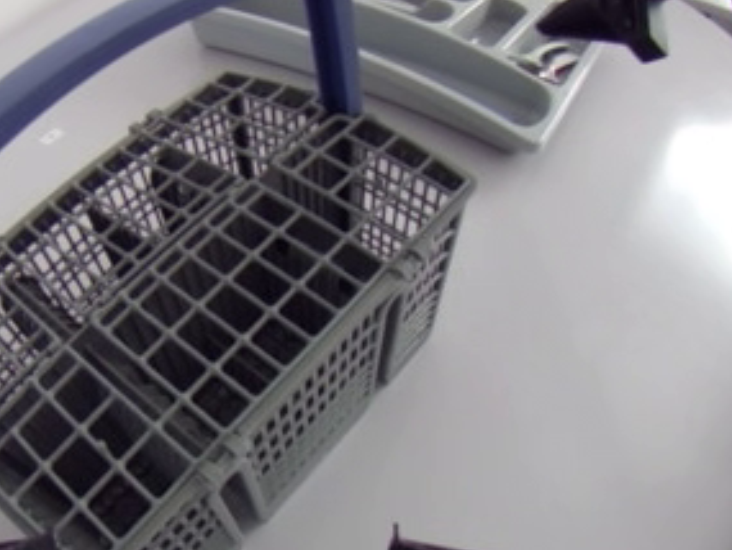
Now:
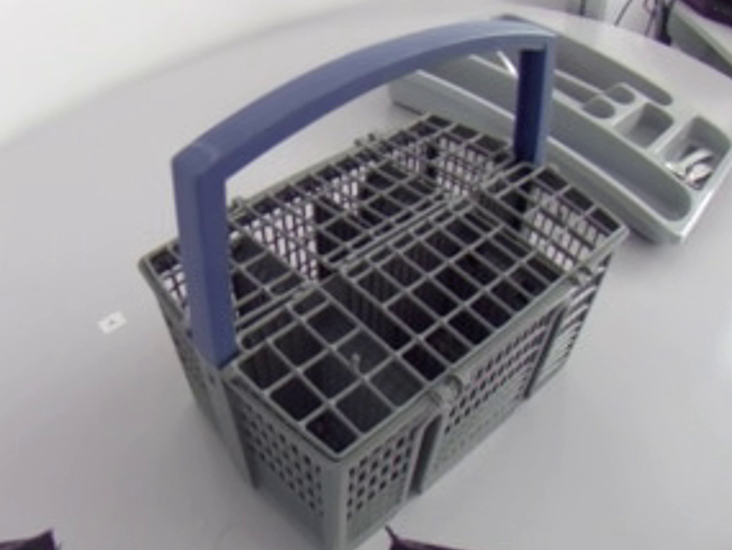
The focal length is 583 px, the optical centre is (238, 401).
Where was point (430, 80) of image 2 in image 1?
[232, 16]
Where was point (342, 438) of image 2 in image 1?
[101, 520]
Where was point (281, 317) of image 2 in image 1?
[24, 397]
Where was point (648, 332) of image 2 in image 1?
[514, 263]
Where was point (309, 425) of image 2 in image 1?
[54, 520]
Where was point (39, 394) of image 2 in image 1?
out of view
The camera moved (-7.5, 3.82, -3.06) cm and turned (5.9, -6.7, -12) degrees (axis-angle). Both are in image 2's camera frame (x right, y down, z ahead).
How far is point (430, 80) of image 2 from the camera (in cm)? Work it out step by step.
In image 1: (232, 16)
Lens distortion: too large to triangulate
Depth ≈ 47.5 cm
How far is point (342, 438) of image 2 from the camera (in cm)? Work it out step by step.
In image 1: (101, 520)
Lens distortion: small
Corrected for the turn = (101, 520) rotated by (-5.9, 6.7, 12) degrees = (141, 556)
Parallax in x = 141 - 342 = -201 px
Pixels from centre = 141 - 238 = -97 px
Depth = (focal length × move right - pixels from centre × move ahead) / parallax = (583 × (-7.5) - (-97) × (-3.06)) / (-201) = (-4372.5 - 296.82) / (-201) = -4669.32 / (-201) = 23.2 cm
